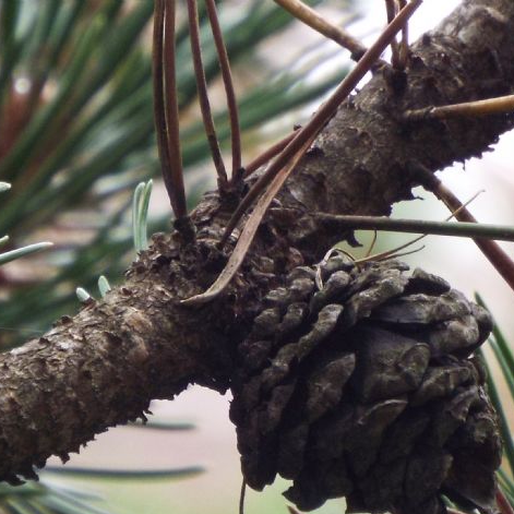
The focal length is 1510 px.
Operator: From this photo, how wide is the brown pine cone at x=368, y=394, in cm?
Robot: 3.8 cm
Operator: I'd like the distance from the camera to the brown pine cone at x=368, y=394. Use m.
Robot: 0.213 m
